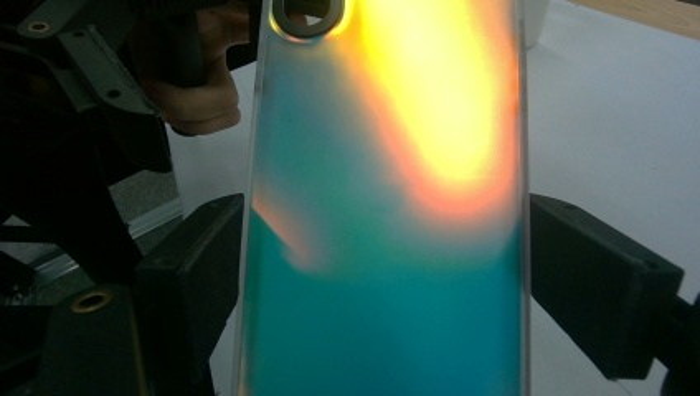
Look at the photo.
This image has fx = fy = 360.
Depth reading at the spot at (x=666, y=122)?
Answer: 28.5 centimeters
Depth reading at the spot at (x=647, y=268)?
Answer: 6.2 centimeters
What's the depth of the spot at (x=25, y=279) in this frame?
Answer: 152.7 centimeters
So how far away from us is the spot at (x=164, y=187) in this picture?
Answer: 185.5 centimeters
